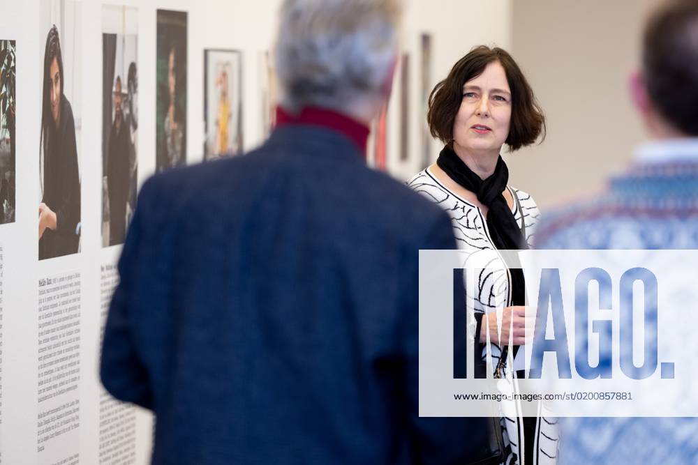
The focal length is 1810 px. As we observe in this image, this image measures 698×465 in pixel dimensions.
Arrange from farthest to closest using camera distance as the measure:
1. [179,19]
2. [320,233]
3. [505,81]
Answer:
[179,19] > [505,81] > [320,233]

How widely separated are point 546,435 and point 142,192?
2.99m

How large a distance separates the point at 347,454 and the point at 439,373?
23.0 inches

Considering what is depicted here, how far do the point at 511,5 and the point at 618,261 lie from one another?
56.6 feet

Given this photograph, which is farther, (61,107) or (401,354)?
(61,107)

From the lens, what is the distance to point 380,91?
3.45m

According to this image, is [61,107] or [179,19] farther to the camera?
[179,19]

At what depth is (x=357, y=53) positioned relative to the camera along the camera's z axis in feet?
10.9

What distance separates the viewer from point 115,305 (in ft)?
12.2

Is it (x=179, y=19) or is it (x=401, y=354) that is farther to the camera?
(x=179, y=19)

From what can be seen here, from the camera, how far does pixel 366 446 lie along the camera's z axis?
11.1 feet

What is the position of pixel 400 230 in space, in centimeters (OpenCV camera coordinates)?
(9, 0, 323)

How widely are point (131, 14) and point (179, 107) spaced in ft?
3.31

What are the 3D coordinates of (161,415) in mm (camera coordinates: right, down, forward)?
(-375, 366, 3614)

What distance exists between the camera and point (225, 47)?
10.2m

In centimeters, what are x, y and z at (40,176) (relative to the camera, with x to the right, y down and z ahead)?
(-120, -22, 703)

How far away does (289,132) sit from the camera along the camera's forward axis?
3453mm

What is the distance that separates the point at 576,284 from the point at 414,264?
1.02 feet

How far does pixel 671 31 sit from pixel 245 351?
3.17 feet

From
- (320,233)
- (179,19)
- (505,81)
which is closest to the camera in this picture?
(320,233)

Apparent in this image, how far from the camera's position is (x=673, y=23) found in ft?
10.2

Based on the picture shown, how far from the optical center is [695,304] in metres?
3.29

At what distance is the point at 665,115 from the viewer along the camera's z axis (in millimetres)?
3143
